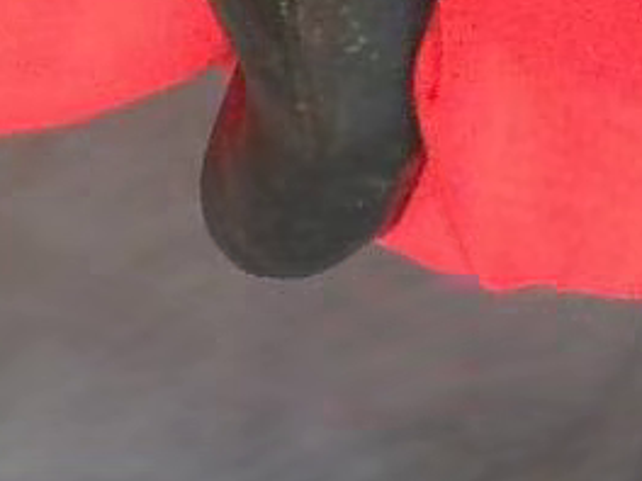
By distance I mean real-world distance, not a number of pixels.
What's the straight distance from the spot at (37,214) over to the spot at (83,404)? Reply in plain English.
Straight-line distance, the spot at (37,214) to the spot at (83,404): 0.091 m.
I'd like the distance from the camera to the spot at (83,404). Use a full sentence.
The spot at (83,404) lies at roughly 0.420 m from the camera.
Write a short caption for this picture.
Dark rounded shape against red and grey
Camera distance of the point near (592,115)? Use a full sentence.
The camera depth at the point near (592,115) is 0.058 m.
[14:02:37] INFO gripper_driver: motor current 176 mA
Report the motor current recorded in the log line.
The recorded motor current is 176 mA.
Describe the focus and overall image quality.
Blurry and low resolution
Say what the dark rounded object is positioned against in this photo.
The dark rounded object is in front of a bright red area and a grey surface.
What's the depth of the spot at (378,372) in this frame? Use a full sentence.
In camera coordinates, the spot at (378,372) has a depth of 0.420 m.
